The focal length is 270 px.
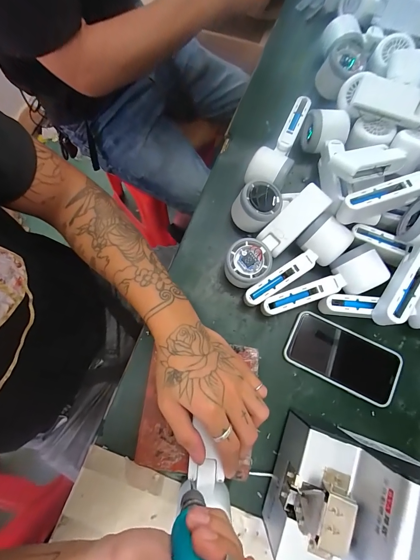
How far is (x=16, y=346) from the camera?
30.1cm

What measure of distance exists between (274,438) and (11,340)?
33.2 centimetres

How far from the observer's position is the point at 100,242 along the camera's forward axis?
330 millimetres

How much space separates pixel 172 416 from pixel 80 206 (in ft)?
0.867

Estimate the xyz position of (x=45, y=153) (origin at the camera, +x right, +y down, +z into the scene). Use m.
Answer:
(-0.185, -0.142, 0.309)

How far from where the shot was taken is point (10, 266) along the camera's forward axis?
0.278 meters

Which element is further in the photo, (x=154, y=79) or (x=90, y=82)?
(x=154, y=79)

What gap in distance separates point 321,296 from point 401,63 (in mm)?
401

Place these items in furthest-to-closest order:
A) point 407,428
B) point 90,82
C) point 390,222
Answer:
point 90,82 > point 390,222 > point 407,428

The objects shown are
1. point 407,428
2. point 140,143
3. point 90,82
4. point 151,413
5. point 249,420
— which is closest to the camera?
point 249,420

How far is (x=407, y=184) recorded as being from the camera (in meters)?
0.328

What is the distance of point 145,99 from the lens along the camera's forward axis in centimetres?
60.2

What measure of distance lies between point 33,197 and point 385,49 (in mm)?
554

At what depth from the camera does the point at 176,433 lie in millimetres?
276

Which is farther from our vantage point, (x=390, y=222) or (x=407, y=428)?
(x=390, y=222)

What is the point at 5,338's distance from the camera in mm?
283

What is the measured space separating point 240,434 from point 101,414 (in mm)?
340

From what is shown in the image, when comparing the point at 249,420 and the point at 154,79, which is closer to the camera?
the point at 249,420

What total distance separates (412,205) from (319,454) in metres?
0.325

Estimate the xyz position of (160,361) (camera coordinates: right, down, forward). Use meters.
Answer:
(-0.052, 0.087, 0.291)

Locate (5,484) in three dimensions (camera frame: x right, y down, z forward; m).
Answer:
(-0.649, 0.651, 0.872)

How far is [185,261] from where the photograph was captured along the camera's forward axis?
41.3 cm

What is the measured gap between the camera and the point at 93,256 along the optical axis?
1.104ft
